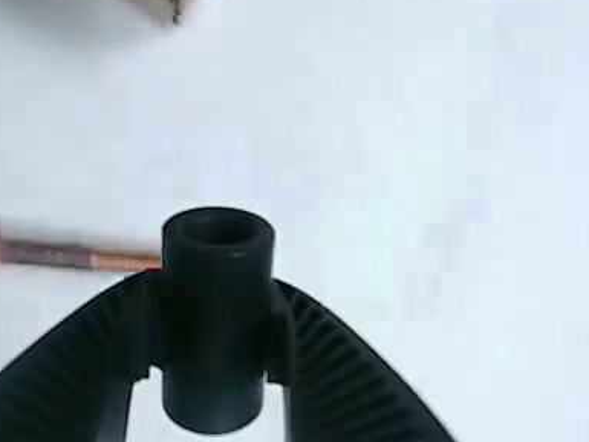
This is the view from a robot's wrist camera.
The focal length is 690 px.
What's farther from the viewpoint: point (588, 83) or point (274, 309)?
point (588, 83)
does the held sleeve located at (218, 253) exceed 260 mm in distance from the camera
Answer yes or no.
No
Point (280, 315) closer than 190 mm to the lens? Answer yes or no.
Yes
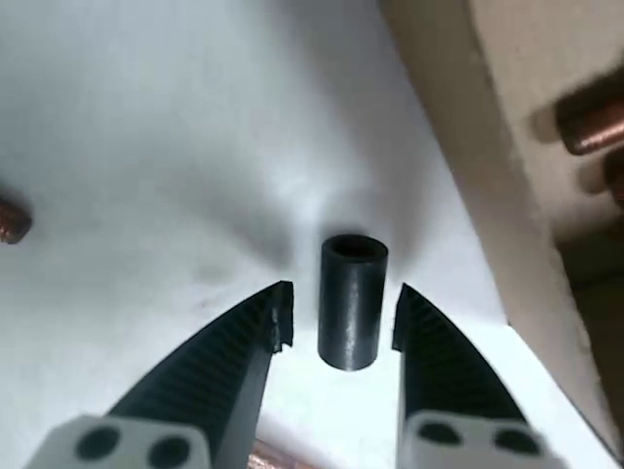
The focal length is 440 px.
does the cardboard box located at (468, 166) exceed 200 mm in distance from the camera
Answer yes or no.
No
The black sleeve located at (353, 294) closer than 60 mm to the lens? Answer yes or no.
No
